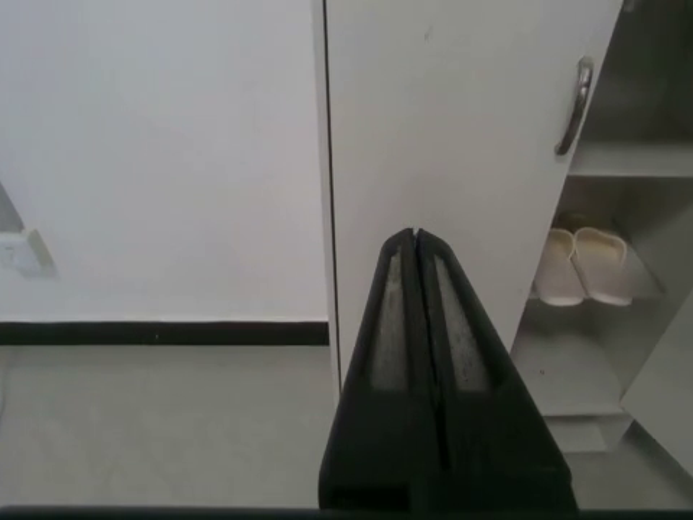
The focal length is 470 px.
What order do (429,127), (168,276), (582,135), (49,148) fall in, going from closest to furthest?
(429,127)
(582,135)
(49,148)
(168,276)

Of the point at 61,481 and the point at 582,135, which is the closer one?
the point at 582,135

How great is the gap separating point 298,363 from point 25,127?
0.526 meters

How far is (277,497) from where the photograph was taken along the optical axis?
2.229 feet

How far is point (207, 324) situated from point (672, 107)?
766 millimetres

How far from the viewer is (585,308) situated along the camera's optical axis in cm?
76.9

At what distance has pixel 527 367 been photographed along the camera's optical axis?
27.37 inches

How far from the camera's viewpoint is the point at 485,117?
14.18 inches

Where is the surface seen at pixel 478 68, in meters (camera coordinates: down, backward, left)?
(-0.138, -0.336, -0.095)

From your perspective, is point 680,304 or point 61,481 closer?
point 680,304

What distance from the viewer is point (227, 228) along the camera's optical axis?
725 mm

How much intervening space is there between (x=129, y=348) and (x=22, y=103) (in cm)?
44.6

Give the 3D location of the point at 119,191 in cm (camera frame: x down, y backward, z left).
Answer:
(-9.7, -68.9, 31.9)

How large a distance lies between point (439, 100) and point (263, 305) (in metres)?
0.556

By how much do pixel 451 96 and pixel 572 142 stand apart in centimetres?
11.0

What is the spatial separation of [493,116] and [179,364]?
70.5cm

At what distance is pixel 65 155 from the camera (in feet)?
2.150

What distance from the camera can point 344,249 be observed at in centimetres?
43.8

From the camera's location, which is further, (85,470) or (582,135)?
(85,470)

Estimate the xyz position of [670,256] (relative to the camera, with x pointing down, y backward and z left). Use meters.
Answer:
(-0.005, -0.555, -0.399)

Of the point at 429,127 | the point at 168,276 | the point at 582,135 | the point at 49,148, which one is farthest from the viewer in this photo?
the point at 168,276

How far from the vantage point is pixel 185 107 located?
609 millimetres

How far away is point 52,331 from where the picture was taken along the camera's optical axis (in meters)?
0.866
